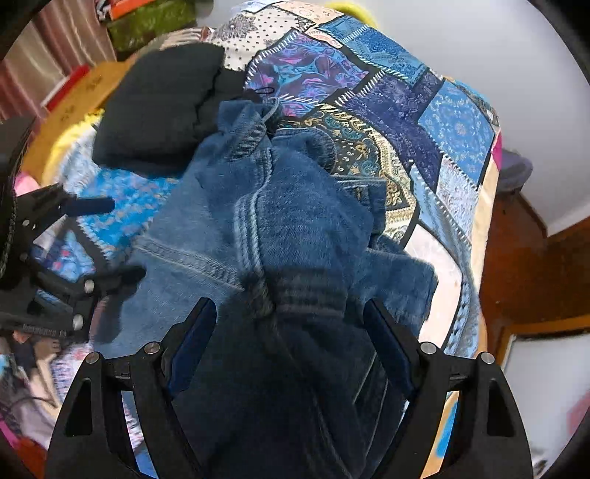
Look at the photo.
is the point at (152, 257) behind the point at (186, 76) depth-wise
(Y/N) -> N
Tell me how far it is between the point at (415, 69) and the point at (188, 350). A rough figure will do. Spell it out. -> five hundred sixty-eight millimetres
Looking at this photo, what's the depth of the point at (230, 249)? A rough figure will do. Spell it out. -> one hundred forty-one millimetres
Depth estimate for the point at (415, 69), please. A rough figure will do. Spell it out. -> three hundred seventeen millimetres
Please determine how far apart the point at (186, 76) and the point at (133, 151) are. A rough figure will do. Spell it out. -> one hundred fifty-six millimetres
